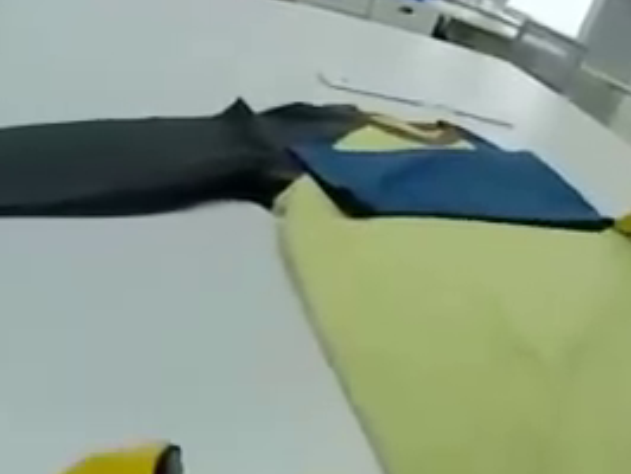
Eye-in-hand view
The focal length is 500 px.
Operator: i need the depth for the blue sleeve located at 451,183
Robot: 407 mm
Operator: Give me the direct distance from the blue sleeve located at 451,183 to the dark grey sleeve located at 34,164.
Robot: 320 mm
Operator: Figure out whether the dark grey sleeve located at 34,164 or the point at 416,81 is nearer the camera.
Robot: The dark grey sleeve located at 34,164
